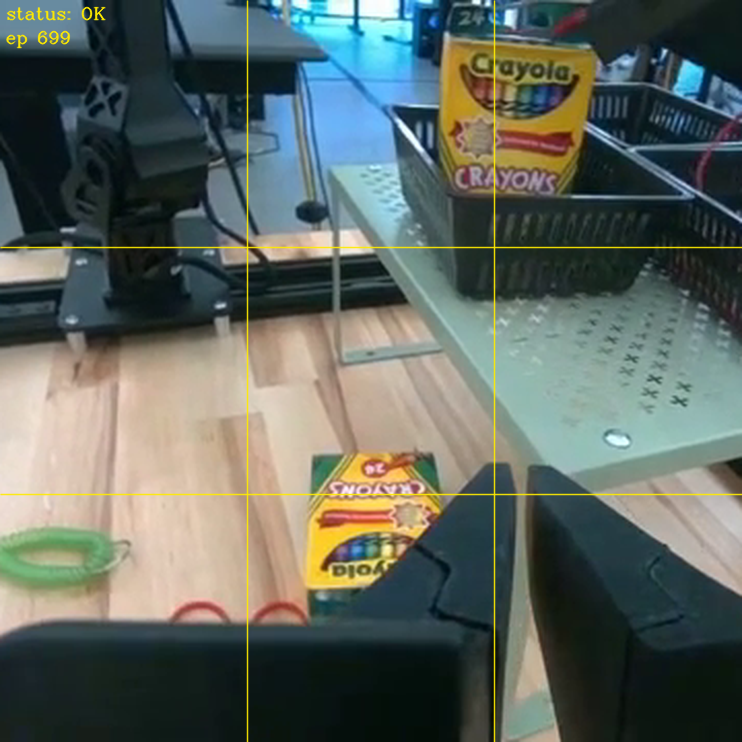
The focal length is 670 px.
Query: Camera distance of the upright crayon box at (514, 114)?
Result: 33.1 centimeters
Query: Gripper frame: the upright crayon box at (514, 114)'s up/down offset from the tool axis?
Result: 6.1 centimeters up
